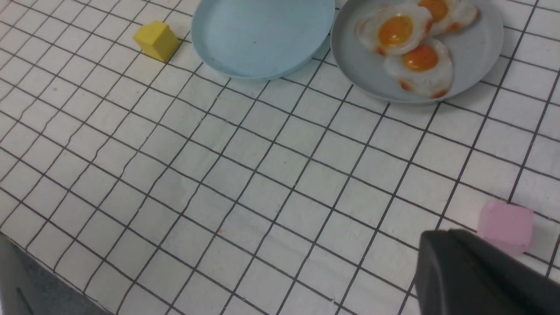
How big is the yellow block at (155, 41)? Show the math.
Actual span ≈ 4.6 cm
Opposite edges: (145, 52), (169, 28)
Span in pixels = √((169 - 145)² + (52 - 28)²) = 34 px
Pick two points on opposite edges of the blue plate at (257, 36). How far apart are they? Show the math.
Actual span ≈ 17.2 cm
Opposite edges: (192, 39), (324, 39)
Span in pixels = 324 - 192 = 132 px
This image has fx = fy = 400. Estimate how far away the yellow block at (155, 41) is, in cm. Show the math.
Distance from the camera = focal length × actual span / span in pixels = 400 × 4.6 / 34 = 54.1 cm
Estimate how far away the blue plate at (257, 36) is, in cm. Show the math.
Distance from the camera = focal length × actual span / span in pixels = 400 × 17.2 / 132 = 52.1 cm
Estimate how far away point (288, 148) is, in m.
0.443
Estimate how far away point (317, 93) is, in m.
0.465
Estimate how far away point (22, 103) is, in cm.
54.9
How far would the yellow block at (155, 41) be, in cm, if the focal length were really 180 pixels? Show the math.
Distance from the camera = focal length × actual span / span in pixels = 180 × 4.6 / 34 = 24.4 cm
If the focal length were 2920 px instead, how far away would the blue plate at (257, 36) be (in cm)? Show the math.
Distance from the camera = focal length × actual span / span in pixels = 2920 × 17.2 / 132 = 380.5 cm
